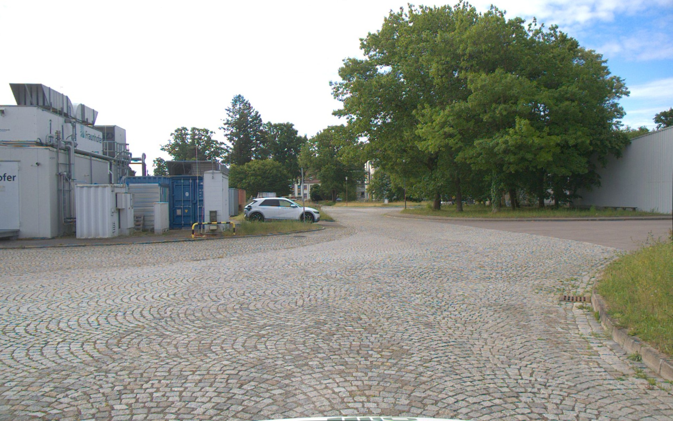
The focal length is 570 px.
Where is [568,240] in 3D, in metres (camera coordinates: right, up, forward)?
(7.76, -1.07, 19.35)

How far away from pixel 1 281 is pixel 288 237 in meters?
14.1

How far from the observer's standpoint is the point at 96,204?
22501 mm

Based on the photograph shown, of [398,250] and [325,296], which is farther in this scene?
[398,250]

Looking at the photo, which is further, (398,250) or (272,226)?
(272,226)

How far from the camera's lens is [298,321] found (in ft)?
24.2

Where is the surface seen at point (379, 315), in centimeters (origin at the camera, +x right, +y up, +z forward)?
(52, -143, 778)

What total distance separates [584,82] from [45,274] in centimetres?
4150

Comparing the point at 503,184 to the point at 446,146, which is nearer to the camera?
the point at 503,184

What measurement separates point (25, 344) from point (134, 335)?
3.61 ft

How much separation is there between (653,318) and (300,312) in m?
4.45

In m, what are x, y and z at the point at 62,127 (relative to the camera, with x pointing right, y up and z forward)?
(-12.34, 3.36, 24.96)

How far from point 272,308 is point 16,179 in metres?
18.3

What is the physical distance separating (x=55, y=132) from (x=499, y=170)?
28.8 m

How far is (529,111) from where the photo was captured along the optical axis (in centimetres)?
4082

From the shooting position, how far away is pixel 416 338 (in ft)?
21.5

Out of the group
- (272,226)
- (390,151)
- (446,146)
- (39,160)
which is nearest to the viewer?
(39,160)

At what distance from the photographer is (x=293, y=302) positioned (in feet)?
28.1

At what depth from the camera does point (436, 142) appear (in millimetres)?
37394

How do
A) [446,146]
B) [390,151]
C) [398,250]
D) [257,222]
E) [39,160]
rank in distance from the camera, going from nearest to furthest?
[398,250]
[39,160]
[257,222]
[446,146]
[390,151]

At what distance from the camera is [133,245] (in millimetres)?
21499

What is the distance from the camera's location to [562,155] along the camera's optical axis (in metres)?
38.6

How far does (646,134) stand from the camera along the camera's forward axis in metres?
39.3
